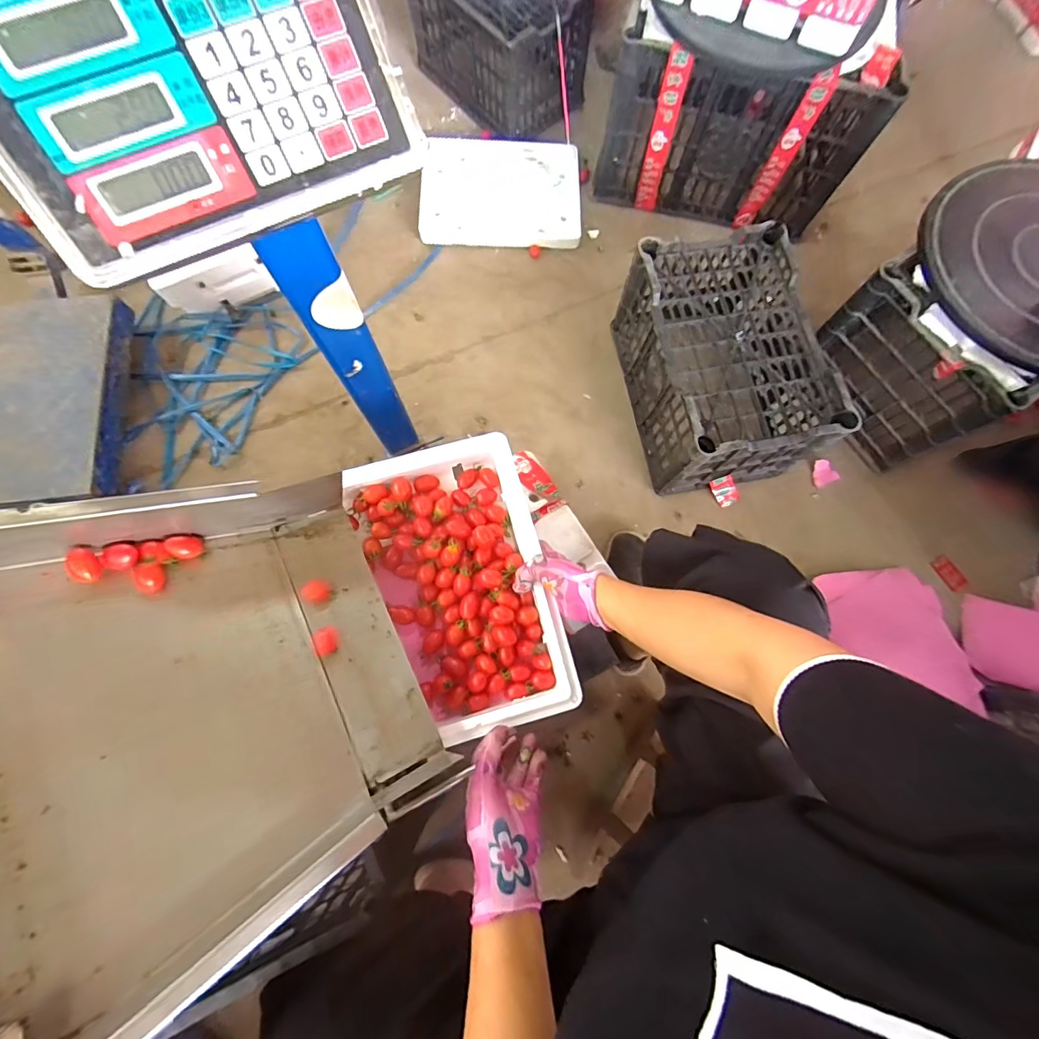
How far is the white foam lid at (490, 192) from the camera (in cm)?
102.2
